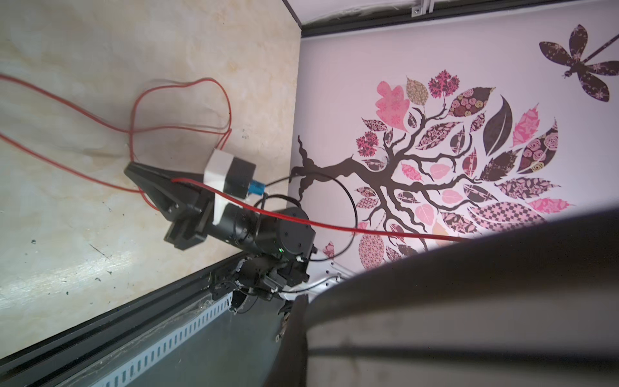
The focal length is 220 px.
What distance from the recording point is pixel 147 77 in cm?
34.0

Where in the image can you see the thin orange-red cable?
[334, 227]

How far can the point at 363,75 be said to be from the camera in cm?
77.4

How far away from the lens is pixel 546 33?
1.935 ft

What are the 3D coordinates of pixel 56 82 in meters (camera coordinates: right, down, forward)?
(-0.301, -0.111, 0.254)

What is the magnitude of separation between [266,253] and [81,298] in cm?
25.7

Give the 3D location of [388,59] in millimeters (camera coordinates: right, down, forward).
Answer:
(260, -397, 741)

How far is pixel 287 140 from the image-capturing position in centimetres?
77.8

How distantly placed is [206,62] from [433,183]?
2.290 feet

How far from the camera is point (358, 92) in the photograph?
2.562ft

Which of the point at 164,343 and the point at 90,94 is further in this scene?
the point at 164,343

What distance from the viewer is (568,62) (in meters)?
0.575

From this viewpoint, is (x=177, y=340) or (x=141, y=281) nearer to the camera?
(x=141, y=281)

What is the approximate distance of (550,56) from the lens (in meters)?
0.589

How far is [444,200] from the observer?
0.690m

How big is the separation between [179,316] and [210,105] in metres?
0.407

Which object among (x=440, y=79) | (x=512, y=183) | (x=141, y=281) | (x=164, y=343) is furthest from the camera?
(x=440, y=79)

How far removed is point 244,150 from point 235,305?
396mm
